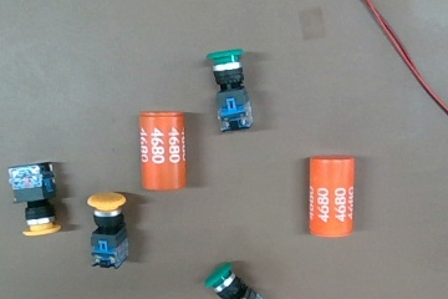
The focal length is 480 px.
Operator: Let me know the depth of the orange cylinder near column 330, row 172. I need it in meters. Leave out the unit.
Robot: 0.485
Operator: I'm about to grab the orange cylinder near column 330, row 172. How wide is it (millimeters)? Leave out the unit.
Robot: 44
